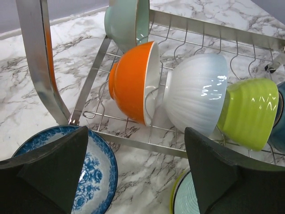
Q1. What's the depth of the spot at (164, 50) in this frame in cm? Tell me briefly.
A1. About 41.3 centimeters.

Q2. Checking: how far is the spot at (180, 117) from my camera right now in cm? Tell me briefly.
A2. Depth: 22.7 centimeters.

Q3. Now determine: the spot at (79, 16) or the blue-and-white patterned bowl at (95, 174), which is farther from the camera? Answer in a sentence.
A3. I'd go with the spot at (79, 16).

